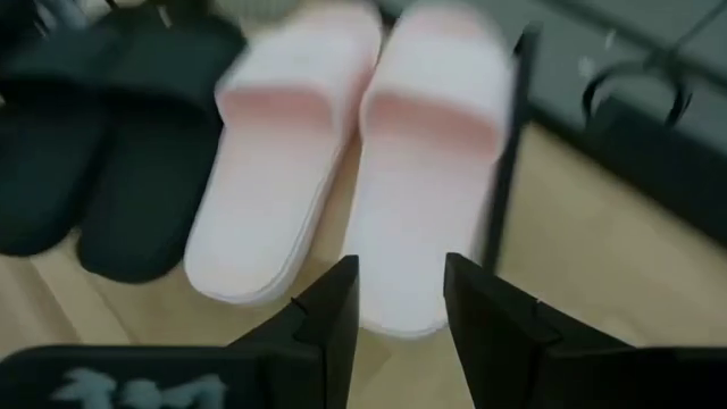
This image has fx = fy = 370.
In the photo, the black slide at (177, 57) is found to the left of the gripper.
In the photo, the wide strap at (452, 72) is found to the right of the gripper.
In the photo, the pink slide at (291, 86) is found to the left of the gripper.
Along the gripper's pointing direction, the pink slide at (291, 86) lies ahead of the fingertips by 15.0 cm.
